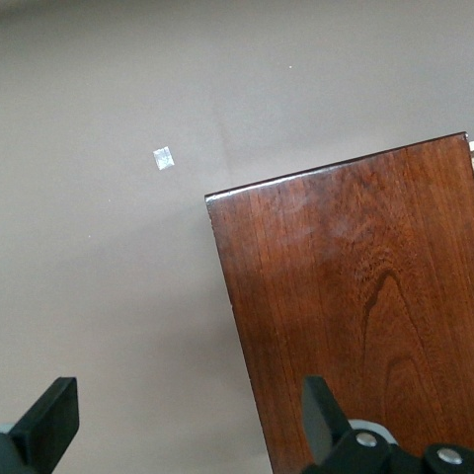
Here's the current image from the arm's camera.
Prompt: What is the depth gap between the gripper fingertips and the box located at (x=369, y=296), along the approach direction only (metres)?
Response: ~0.214 m

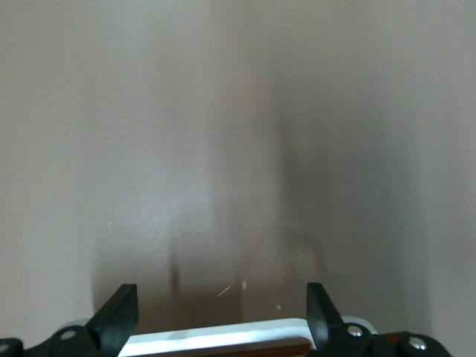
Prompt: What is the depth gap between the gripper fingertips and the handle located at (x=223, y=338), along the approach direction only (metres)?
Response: ~0.037 m

